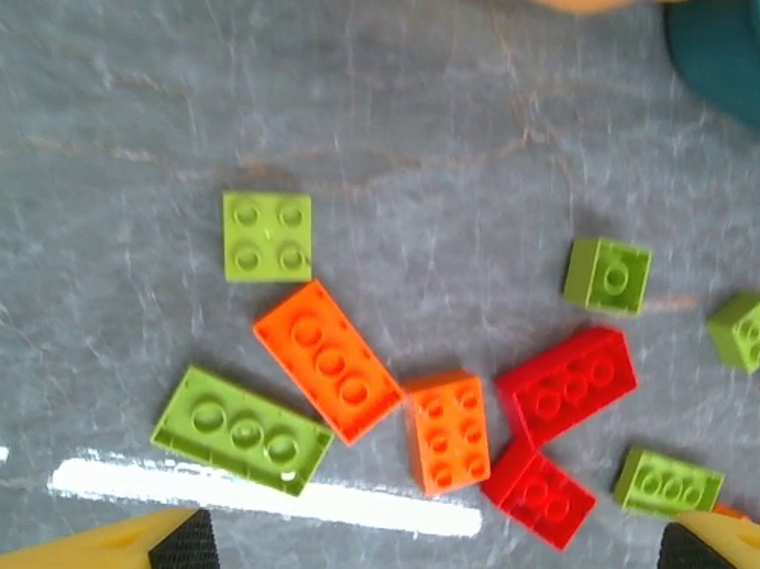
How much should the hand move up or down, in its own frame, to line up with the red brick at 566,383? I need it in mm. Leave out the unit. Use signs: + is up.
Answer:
-76
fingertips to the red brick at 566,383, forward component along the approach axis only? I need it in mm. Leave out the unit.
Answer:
167
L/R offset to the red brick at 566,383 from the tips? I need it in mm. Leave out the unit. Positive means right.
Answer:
+60
